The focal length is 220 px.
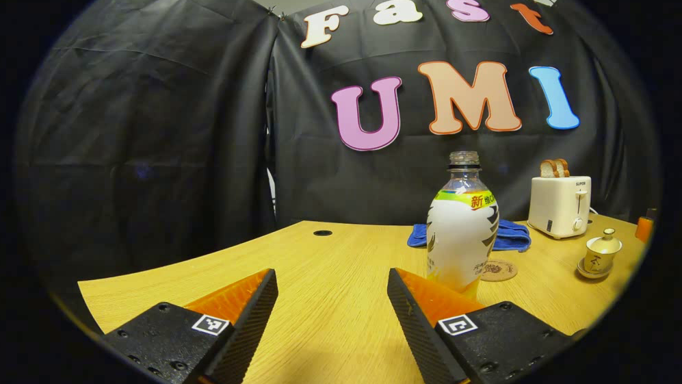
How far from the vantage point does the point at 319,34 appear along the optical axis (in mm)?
763

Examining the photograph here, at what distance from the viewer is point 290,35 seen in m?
0.779

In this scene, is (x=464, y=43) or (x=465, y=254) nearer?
(x=465, y=254)

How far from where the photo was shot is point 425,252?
46.3 centimetres

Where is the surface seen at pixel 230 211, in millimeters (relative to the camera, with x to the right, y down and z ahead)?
(-413, 91, 749)

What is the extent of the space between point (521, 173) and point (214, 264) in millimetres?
949

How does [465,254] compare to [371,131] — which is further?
[371,131]

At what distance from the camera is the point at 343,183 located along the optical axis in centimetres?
81.0

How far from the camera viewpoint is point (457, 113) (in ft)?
2.036

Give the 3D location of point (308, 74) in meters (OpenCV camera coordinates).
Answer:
(-0.135, -0.558, 0.790)

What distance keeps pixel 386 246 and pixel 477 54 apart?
82.6cm

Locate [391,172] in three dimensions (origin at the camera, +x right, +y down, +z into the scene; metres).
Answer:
(0.175, -0.076, 0.739)

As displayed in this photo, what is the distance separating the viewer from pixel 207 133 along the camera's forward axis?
2.163 feet

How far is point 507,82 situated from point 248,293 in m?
0.920

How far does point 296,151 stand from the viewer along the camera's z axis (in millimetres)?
825

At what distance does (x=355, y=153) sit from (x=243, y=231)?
54.5cm

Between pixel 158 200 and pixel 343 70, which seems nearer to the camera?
pixel 158 200

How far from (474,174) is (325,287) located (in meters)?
0.300

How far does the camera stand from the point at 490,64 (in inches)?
20.72

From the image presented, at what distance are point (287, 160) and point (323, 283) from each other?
0.592 m

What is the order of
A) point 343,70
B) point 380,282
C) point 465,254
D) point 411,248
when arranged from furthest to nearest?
point 343,70 → point 411,248 → point 380,282 → point 465,254

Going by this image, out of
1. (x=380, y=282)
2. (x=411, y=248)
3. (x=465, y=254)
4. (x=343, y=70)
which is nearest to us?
(x=465, y=254)

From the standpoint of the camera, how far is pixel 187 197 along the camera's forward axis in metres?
0.614
